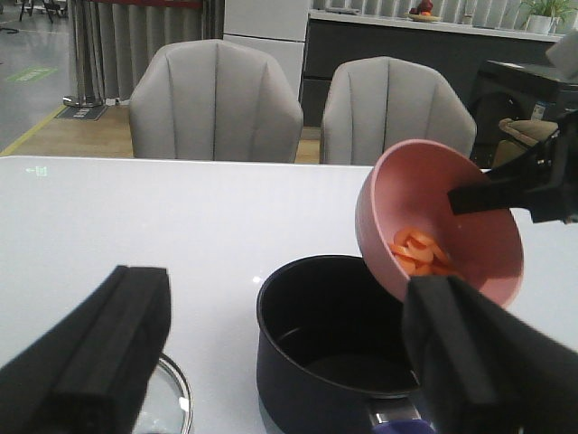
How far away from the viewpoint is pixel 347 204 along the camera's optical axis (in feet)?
2.524

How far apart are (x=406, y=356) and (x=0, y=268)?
461 millimetres

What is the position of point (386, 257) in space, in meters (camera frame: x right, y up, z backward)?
(0.059, -0.037, -0.271)

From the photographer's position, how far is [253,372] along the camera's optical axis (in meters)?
0.416

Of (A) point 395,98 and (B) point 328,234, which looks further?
(A) point 395,98

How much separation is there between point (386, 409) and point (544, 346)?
25.1cm

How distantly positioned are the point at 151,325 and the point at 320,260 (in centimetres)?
36.2

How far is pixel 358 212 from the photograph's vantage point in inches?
12.04

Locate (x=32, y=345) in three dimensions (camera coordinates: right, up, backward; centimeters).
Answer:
(-4.1, -2.4, -7.2)

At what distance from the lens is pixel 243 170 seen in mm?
858

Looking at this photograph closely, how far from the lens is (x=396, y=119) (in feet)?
4.540

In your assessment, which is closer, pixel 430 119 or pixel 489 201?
pixel 489 201

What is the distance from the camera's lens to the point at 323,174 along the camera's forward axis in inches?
34.86

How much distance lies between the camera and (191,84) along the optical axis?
1273mm

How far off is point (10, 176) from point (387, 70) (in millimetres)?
1072

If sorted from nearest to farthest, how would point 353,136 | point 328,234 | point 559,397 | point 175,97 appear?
point 559,397, point 328,234, point 175,97, point 353,136

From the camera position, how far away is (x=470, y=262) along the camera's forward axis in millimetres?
341

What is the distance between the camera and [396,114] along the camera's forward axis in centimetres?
138.0

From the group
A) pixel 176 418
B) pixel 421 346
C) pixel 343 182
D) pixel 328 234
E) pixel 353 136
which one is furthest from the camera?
pixel 353 136

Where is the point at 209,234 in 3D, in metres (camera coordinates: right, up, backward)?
(-0.114, -0.054, -0.634)

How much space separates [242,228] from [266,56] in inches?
32.02

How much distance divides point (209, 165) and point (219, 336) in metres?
0.474

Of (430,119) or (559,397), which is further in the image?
(430,119)
